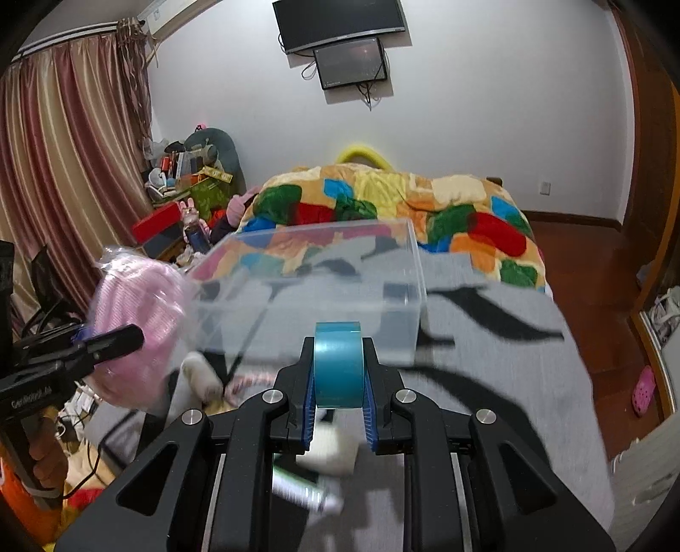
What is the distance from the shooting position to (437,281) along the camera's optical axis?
0.32 meters

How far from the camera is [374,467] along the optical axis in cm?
15.0

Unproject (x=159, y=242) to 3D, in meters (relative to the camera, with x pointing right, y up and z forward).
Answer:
(-0.863, 0.199, 1.083)

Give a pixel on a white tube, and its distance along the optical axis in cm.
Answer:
[304, 492], 12.8 cm

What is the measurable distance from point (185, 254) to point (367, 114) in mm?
1297

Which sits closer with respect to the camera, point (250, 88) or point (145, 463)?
point (145, 463)

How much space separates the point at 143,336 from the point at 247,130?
1.87 m

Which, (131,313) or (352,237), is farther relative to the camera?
(352,237)

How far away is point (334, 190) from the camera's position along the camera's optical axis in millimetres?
780

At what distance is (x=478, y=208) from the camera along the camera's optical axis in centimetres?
61.9

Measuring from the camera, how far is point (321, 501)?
12.6cm

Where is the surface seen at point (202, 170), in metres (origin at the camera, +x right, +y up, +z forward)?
(-0.917, 0.782, 1.550)

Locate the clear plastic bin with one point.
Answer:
(323, 280)

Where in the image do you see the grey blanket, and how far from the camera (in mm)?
(501,364), 191 mm

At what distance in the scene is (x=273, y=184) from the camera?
81.7 centimetres

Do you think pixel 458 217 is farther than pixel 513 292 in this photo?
Yes

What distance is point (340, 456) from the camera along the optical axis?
135 millimetres

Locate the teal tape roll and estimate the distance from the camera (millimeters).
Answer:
(339, 362), 92 millimeters

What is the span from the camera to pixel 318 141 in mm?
1544

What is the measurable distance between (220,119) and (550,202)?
8.079 feet

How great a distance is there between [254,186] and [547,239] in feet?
6.93
